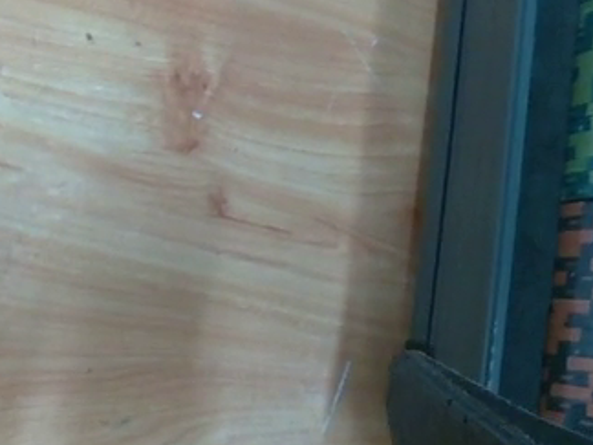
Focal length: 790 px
Please estimate how far pixel 416,387 lies from pixel 11,96.
(A) 14.3cm
(B) 21.1cm
(C) 9.7cm
A
Camera distance of pixel 96,37?
(A) 22.5cm
(B) 68.2cm
(C) 39.2cm
A
Camera-to-pixel 476,101 range?
(A) 21.9cm
(B) 36.5cm
A
